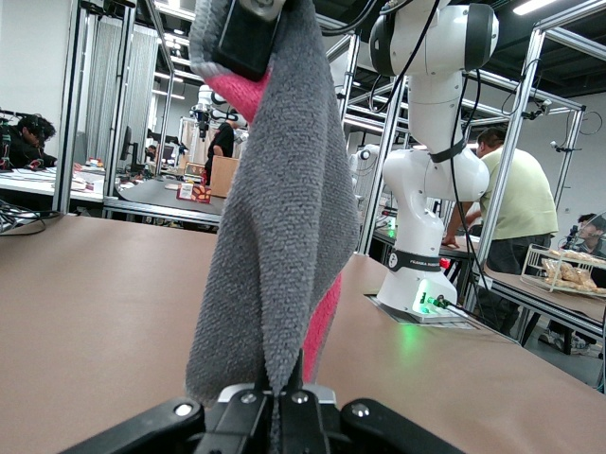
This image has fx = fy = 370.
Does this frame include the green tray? no
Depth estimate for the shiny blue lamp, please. shiny blue lamp not found
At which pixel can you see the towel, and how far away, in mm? x=274, y=199, 140mm
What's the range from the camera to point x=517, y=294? 1635mm
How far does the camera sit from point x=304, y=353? 163mm
